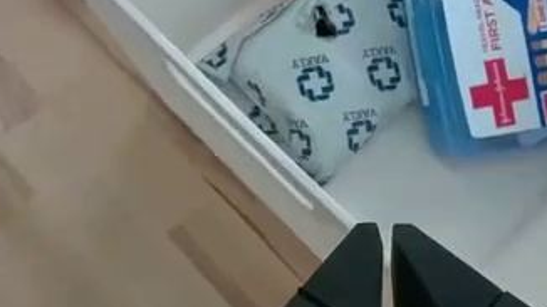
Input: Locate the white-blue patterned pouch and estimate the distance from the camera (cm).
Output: [314, 79], 36.1 cm
